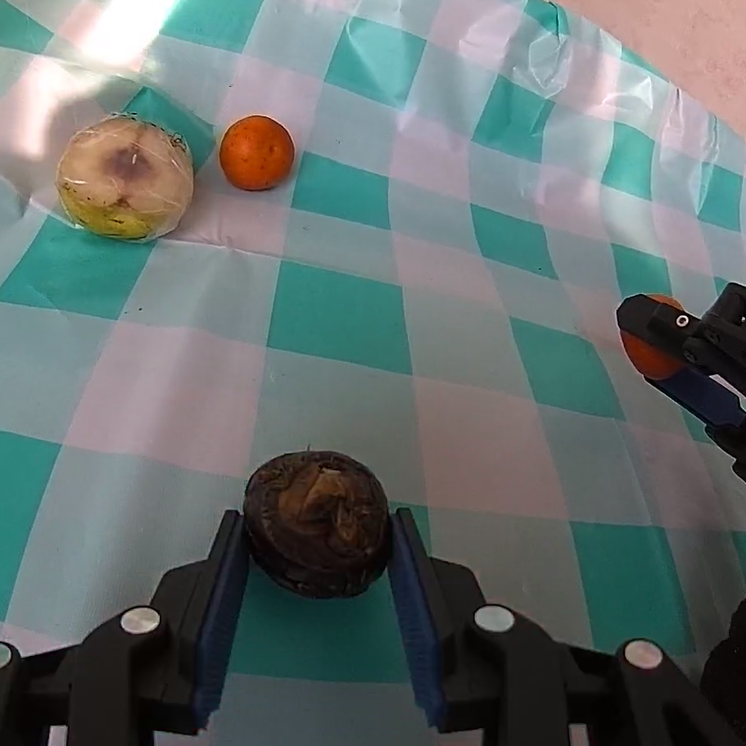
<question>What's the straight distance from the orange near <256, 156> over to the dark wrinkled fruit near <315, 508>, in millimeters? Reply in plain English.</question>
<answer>Straight-line distance, the orange near <256, 156> to the dark wrinkled fruit near <315, 508>: 198 millimetres.</answer>
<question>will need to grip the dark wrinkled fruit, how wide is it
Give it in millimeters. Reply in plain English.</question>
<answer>Edge to edge, the dark wrinkled fruit spans 32 millimetres.</answer>
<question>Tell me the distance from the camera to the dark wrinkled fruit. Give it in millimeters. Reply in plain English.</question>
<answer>The z-distance from the camera to the dark wrinkled fruit is 109 millimetres.</answer>
